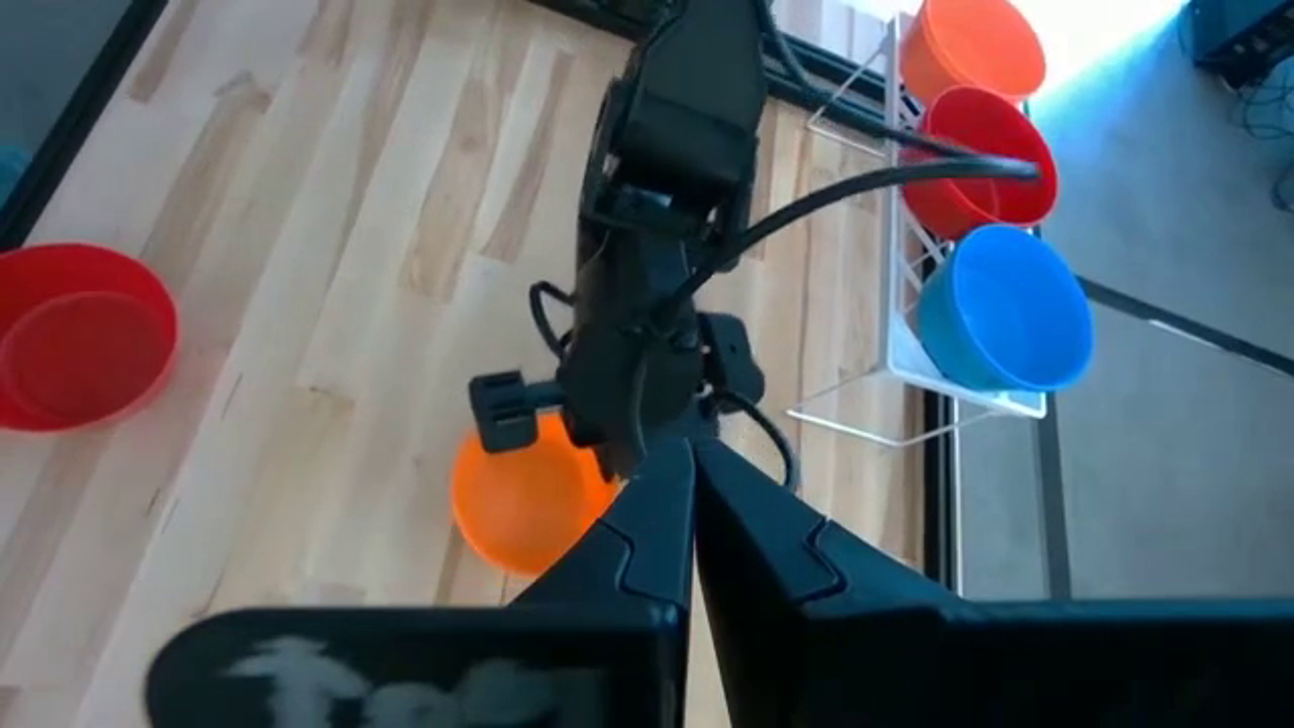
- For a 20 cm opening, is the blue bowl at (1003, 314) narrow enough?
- yep
